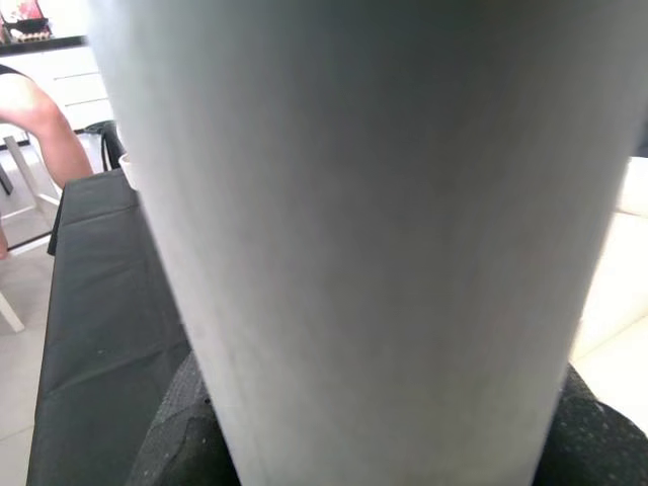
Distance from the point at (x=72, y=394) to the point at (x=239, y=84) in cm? approx. 32.1 cm
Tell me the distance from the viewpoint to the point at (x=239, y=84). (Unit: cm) approx. 4.2 cm
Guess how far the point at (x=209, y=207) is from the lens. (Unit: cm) approx. 4.8 cm
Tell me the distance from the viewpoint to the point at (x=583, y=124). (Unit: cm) approx. 4.2 cm
